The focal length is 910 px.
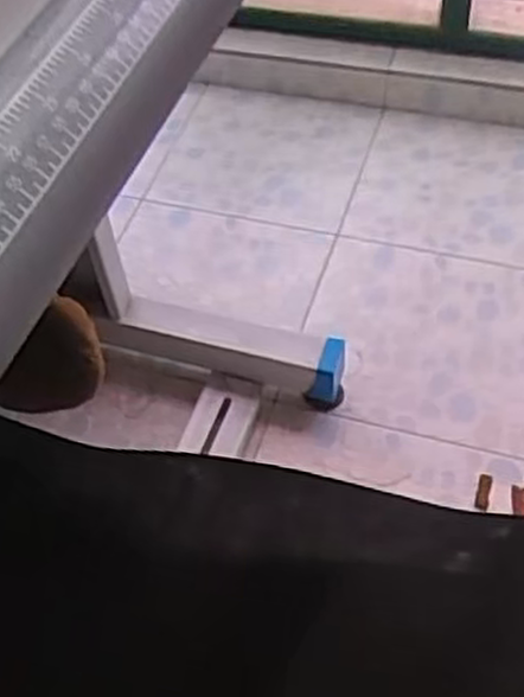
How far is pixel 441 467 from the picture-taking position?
1.009m

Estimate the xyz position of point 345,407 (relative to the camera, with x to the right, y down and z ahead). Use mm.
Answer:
(96, 68, 1067)

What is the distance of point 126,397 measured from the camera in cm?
108.2

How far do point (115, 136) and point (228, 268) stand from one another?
35.31 inches

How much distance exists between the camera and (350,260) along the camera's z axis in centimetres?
121.4

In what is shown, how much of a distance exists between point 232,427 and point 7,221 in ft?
2.600

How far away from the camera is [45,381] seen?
529 millimetres

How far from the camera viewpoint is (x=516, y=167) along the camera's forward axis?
131.0cm

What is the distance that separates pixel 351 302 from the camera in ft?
3.787

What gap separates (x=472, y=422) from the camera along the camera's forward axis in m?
1.043

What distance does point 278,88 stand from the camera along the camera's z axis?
1435mm

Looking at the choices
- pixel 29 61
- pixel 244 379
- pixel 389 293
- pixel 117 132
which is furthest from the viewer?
pixel 389 293

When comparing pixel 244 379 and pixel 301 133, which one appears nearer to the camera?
pixel 244 379

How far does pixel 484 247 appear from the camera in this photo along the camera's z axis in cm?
121.7

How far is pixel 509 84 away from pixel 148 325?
2.152 ft

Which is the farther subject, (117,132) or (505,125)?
(505,125)

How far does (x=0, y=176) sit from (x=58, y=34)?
0.213 ft

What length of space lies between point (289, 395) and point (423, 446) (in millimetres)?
159

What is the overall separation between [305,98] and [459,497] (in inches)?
28.06

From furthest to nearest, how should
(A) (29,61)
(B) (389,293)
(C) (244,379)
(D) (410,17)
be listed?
(D) (410,17) > (B) (389,293) > (C) (244,379) > (A) (29,61)

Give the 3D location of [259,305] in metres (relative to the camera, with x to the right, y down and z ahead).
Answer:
(-0.005, -0.056, 1.192)

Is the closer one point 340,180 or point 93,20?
point 93,20

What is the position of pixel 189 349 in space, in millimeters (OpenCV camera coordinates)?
(-84, 1, 1042)
